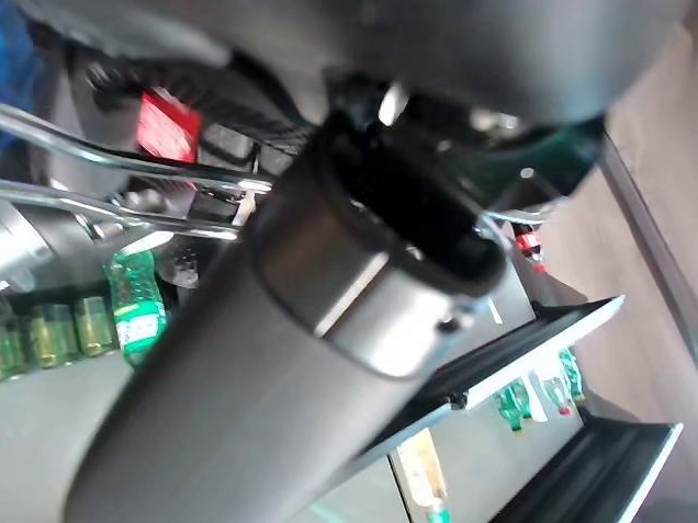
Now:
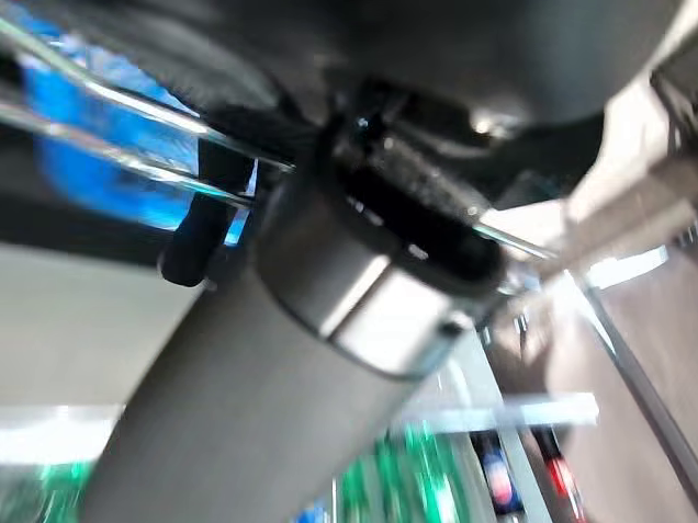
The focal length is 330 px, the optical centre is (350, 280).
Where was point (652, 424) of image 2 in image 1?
[623, 213]
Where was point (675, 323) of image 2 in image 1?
[653, 111]
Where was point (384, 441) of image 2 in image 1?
hidden
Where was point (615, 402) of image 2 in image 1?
[591, 201]
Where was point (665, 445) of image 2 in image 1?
[633, 228]
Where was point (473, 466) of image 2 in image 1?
hidden
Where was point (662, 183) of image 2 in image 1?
out of view
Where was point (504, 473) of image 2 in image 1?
hidden
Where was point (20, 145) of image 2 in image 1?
out of view
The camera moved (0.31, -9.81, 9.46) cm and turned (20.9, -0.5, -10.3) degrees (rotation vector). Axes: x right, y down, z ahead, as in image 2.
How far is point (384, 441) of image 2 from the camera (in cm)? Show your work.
In image 1: hidden, so can't triangulate
Depth by eye ≈ 81.7 cm
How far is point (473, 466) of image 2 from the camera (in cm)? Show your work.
In image 1: hidden, so can't triangulate
Depth by eye ≈ 98.1 cm
